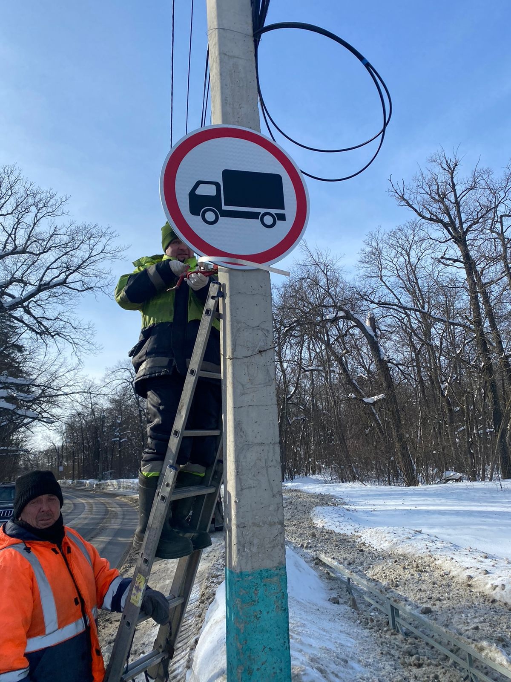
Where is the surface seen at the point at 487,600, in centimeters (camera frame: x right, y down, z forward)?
(189, 211, 390)

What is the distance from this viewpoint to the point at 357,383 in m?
19.0

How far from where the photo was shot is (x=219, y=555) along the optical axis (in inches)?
255

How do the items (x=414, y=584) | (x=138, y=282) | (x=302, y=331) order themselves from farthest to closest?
(x=302, y=331) > (x=414, y=584) > (x=138, y=282)

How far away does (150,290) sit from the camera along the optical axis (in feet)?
8.12

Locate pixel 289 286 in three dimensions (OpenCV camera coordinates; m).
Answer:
(1.27, -2.04, 18.03)

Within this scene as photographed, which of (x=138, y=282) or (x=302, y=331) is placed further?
(x=302, y=331)

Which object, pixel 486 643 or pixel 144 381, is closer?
pixel 144 381

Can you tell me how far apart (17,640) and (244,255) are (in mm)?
1731

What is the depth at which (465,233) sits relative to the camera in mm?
16406

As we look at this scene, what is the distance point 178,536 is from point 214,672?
2.65ft

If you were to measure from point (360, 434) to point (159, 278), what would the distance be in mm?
17665

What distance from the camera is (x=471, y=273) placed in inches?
610

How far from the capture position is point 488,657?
2.94 m

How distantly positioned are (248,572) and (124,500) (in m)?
23.2

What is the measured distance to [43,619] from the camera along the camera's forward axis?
2012 millimetres

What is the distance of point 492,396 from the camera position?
14250mm

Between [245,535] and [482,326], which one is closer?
[245,535]

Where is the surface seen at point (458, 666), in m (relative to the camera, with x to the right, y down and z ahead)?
(1.25, 1.99, 2.94)

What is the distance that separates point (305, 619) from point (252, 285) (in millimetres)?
2647

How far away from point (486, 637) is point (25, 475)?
123 inches

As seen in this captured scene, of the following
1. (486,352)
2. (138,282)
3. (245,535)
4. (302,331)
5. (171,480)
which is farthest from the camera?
(302,331)

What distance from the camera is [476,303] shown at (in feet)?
49.0
